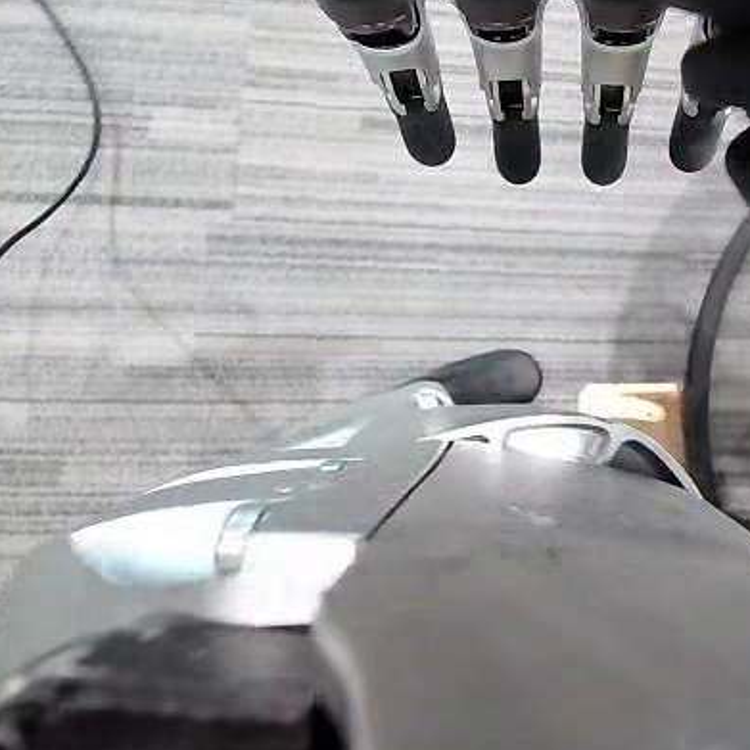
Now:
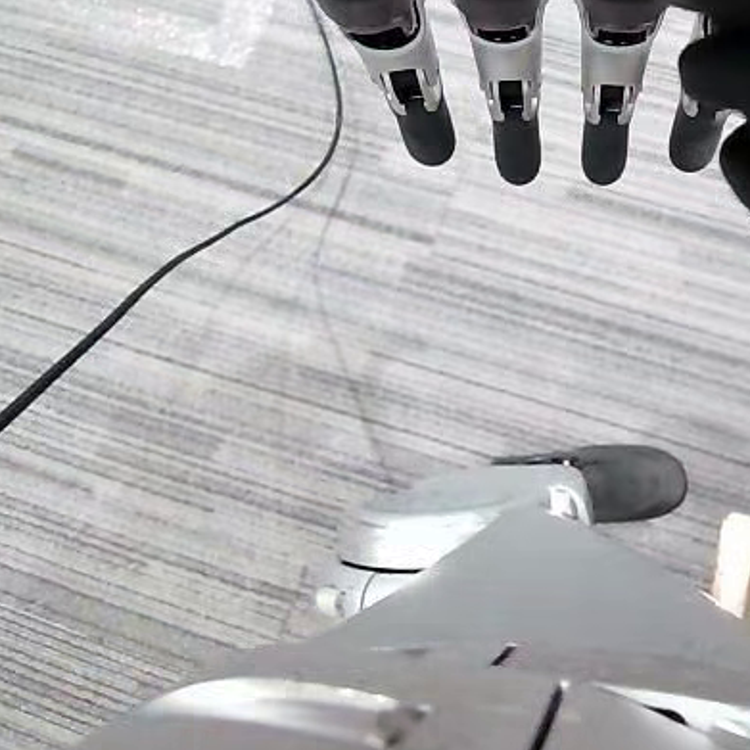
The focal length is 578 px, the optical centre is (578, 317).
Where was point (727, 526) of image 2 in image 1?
[584, 398]
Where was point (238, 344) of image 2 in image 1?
[47, 363]
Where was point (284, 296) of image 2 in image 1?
[83, 301]
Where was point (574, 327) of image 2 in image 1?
[403, 257]
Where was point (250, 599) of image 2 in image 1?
hidden
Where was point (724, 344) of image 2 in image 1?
[550, 238]
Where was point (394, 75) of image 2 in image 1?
on the gripper
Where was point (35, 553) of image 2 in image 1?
out of view
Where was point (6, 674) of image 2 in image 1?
out of view
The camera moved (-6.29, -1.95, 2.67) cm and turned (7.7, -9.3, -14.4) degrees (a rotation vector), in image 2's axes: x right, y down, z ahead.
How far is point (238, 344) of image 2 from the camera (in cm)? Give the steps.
Same point in image 1: (47, 363)
Lens distortion: small
Without the rotation = (47, 363) rotated by (-7.7, 9.3, 14.4) degrees = (192, 323)
Shift in x = 192 - 238 = -46 px
Pixels from centre = 192 - 578 = -386 px
Depth = (focal length · move right - pixels from centre · move ahead) / shift = (578 · (-6.29) - (-386) · 2.67) / (-46) = (-3635.62 - (-1030.62)) / (-46) = -2605 / (-46) = 56.6 cm
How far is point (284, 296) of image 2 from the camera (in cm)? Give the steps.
Same point in image 1: (83, 301)
Lens distortion: small
Without the rotation = (83, 301) rotated by (-7.7, 9.3, 14.4) degrees = (237, 278)
Shift in x = 237 - 284 = -47 px
Pixels from centre = 237 - 578 = -341 px
Depth = (focal length · move right - pixels from centre · move ahead) / shift = (578 · (-6.29) - (-341) · 2.67) / (-47) = (-3635.62 - (-910.47)) / (-47) = -2725.15 / (-47) = 58.0 cm
